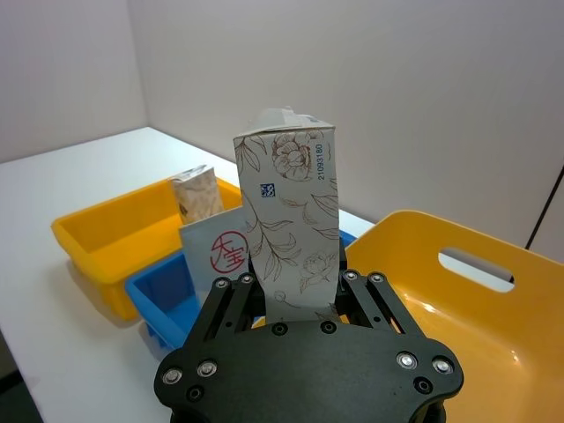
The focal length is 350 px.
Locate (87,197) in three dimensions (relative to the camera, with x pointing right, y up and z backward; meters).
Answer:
(-0.370, 0.022, -0.649)

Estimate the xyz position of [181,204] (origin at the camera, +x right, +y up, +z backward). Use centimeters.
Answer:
(-14.6, 0.8, -49.3)

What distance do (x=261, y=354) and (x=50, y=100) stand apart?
3.021 ft

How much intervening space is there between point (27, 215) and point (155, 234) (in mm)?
246

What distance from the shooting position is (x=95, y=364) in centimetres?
35.3

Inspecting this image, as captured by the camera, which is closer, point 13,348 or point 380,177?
point 13,348

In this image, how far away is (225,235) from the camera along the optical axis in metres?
0.285

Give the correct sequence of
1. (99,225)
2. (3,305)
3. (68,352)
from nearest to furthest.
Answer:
(68,352)
(3,305)
(99,225)

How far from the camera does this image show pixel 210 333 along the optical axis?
132 millimetres

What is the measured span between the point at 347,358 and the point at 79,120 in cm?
95.7

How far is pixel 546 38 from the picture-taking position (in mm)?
311

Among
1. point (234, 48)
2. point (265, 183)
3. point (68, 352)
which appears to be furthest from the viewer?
point (234, 48)

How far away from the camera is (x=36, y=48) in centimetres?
74.2

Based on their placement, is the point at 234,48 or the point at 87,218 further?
the point at 234,48

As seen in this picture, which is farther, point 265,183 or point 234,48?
point 234,48

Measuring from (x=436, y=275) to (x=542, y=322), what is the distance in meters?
0.096

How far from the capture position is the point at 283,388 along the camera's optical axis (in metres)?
0.099

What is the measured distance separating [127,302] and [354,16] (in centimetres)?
43.8

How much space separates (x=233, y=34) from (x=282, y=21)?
0.123m

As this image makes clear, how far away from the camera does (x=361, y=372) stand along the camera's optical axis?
0.102m

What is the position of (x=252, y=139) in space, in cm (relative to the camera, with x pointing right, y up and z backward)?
(-1.1, 2.5, -12.6)

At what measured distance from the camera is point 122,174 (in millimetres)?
731

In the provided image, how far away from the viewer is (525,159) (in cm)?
35.6
